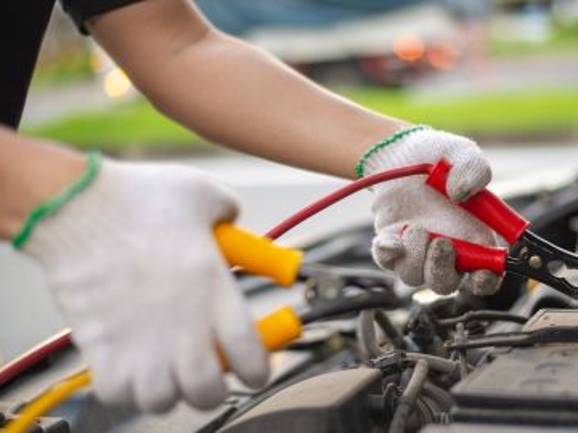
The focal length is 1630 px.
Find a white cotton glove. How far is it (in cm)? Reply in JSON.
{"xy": [148, 286], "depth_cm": 107.1}
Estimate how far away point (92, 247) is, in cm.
107.0
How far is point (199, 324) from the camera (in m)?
1.074
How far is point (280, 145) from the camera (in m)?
1.358
